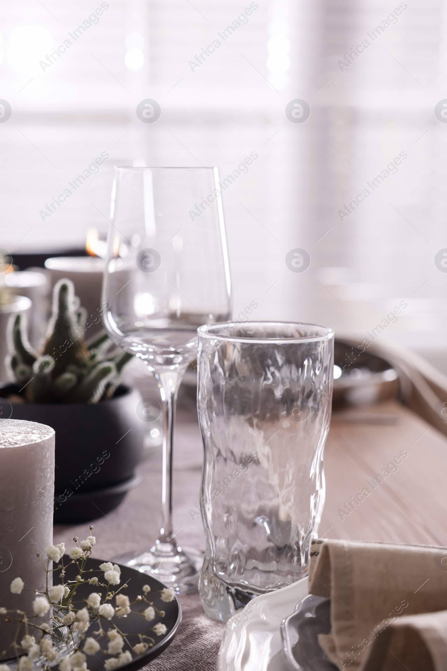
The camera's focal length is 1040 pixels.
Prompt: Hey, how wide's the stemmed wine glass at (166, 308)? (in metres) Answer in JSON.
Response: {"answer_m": 0.067}

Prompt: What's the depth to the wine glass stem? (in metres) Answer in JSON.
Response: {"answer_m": 0.585}

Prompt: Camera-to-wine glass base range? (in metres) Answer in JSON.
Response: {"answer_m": 0.571}

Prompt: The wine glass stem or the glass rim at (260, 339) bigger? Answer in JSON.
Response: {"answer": "wine glass stem"}

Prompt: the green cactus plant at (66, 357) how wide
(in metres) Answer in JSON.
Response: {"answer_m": 0.074}

